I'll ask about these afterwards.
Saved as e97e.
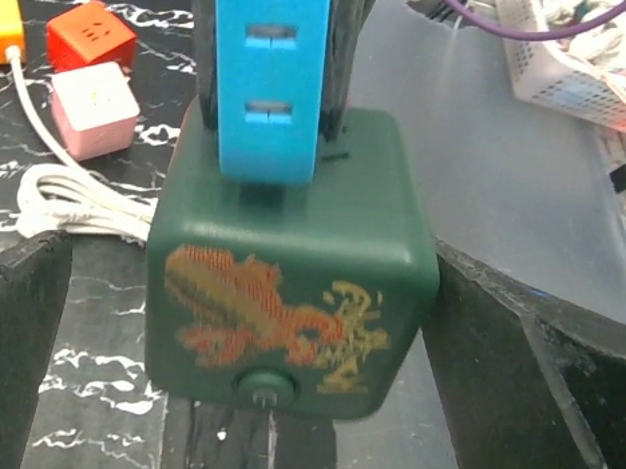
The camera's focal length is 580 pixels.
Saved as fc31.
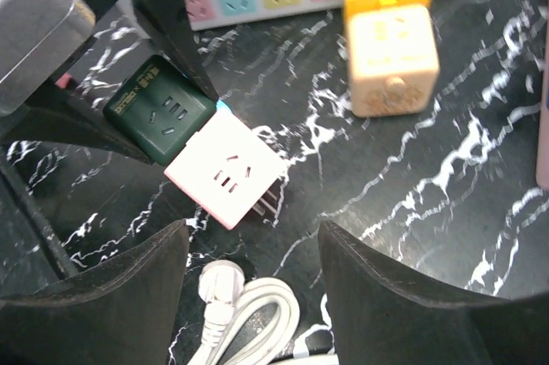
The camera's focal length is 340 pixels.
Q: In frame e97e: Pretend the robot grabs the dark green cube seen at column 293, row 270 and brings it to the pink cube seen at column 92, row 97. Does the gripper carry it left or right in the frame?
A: left
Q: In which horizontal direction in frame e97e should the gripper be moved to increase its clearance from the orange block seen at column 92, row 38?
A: right
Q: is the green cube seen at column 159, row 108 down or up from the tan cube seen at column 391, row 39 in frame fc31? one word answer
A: down
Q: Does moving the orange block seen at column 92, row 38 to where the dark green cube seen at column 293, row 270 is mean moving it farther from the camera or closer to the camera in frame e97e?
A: closer
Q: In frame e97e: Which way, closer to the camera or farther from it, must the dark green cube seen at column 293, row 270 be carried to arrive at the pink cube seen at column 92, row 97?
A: farther
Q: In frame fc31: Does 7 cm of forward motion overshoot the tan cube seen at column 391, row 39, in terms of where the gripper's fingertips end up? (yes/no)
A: no
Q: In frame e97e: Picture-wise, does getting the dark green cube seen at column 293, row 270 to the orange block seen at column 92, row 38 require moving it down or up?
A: up
